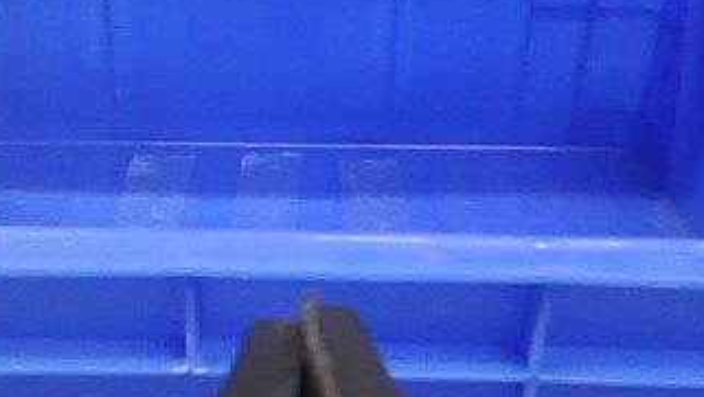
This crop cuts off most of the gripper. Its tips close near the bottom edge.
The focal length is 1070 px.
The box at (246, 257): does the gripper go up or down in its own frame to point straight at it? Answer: down
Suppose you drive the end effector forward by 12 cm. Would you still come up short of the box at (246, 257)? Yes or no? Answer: no
